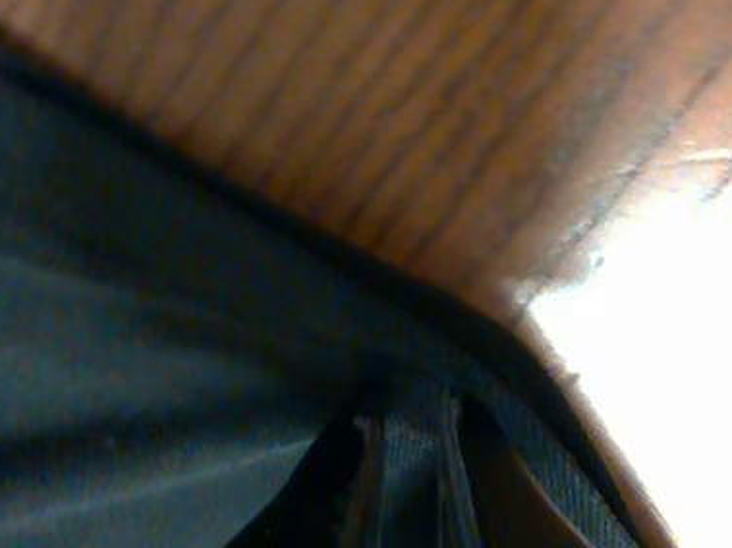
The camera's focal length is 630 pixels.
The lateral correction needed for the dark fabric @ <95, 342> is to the left.
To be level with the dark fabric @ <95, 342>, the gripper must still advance 0.6 cm.
